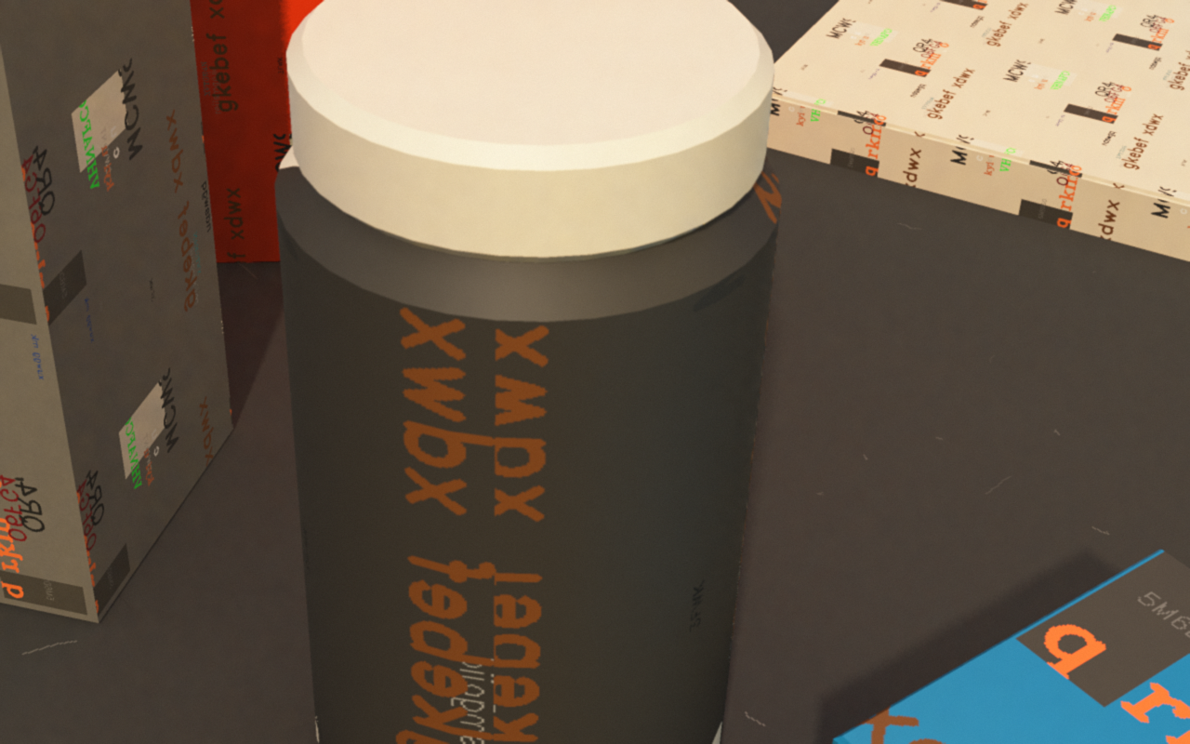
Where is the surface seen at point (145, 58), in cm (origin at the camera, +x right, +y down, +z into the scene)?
(-7.6, -5.3, 30.1)

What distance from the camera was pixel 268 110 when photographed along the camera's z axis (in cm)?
39.9

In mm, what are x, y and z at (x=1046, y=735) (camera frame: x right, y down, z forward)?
(60, 48, 238)

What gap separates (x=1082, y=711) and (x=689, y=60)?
10.4cm

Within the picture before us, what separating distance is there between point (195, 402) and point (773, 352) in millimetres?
130

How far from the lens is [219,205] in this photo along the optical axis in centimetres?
41.2

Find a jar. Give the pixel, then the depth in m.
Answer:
[525, 361], 0.205 m

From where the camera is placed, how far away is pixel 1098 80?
1.589ft

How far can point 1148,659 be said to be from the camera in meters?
0.251

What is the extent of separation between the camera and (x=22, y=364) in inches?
11.39

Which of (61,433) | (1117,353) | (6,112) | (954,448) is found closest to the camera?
(6,112)

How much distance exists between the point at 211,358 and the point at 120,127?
6.7cm

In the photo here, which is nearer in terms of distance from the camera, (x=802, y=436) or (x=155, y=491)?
(x=155, y=491)

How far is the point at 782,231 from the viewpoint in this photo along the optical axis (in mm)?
443

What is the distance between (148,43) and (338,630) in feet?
0.373

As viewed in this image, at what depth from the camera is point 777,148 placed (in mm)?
477

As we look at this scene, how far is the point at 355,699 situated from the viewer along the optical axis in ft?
0.820

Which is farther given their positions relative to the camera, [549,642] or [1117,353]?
[1117,353]
